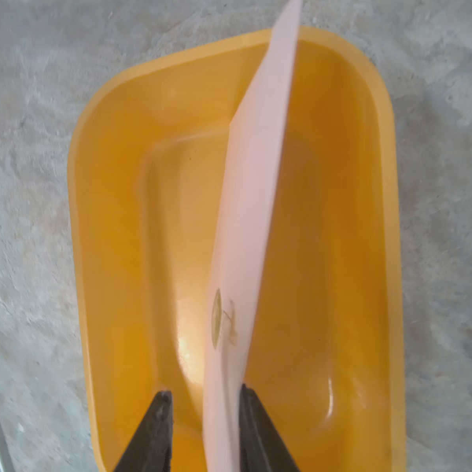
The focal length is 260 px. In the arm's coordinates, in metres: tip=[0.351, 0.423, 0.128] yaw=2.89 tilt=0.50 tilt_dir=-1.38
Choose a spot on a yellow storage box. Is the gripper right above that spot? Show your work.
Yellow storage box: pixel (119, 204)
Spot straight below the gripper: (237, 318)
Gap right in the image ≈ -0.086 m
Gap up in the image ≈ 0.080 m
Image right, in the arm's axes = (cos(yaw), sin(yaw)) = (cos(2.89), sin(2.89)) = (-0.969, 0.249)
Image up, in the arm's axes = (-sin(yaw), cos(yaw)) = (-0.249, -0.969)
Move = gap right × image right + gap up × image up = -0.086 × (-0.969, 0.249) + 0.080 × (-0.249, -0.969) = (0.063, -0.099) m
Target = tip + move = (0.351, 0.423) + (0.063, -0.099) = (0.414, 0.324) m
Length of the move = √(0.063² + (-0.099)²) = 0.117 m
Lined up (within 0.02 m)? 0.117 ≥ 0.02, so no
